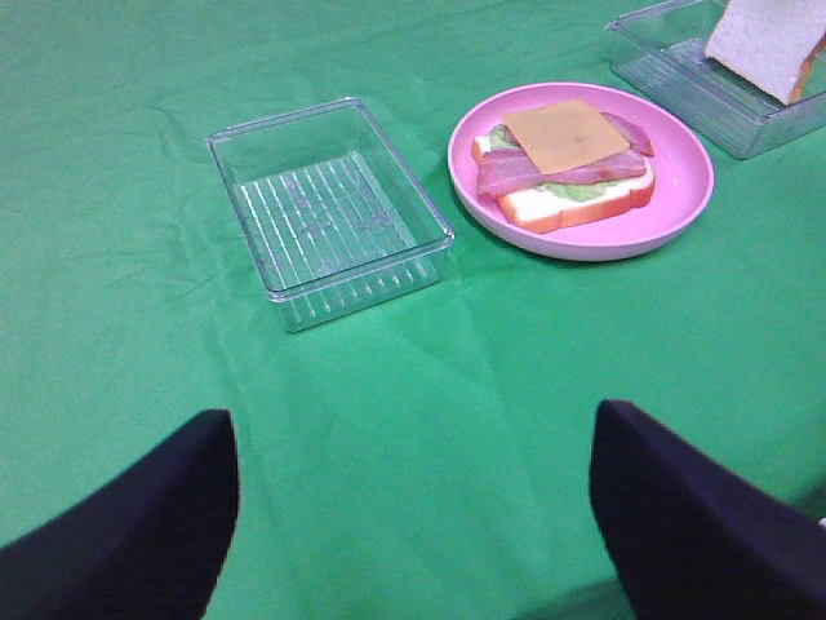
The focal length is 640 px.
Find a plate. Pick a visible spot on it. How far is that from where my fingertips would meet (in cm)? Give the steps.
Where the fingertips would meet: pixel (409, 449), depth ≈ 12.1 cm
Plate: pixel (684, 168), depth ≈ 53.5 cm
Forward = object depth - fingertip depth = 53.5 - 12.1 = 41.4 cm
Right of the fingertips ≈ 22.9 cm
Down from the fingertips ≈ -12.6 cm
Distance = √(forward² + right² + down²) = √(41.4² + 22.9² + (-12.6)²) = 49.0 cm
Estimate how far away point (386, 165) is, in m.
0.530
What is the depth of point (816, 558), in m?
0.069
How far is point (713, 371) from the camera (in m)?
0.421
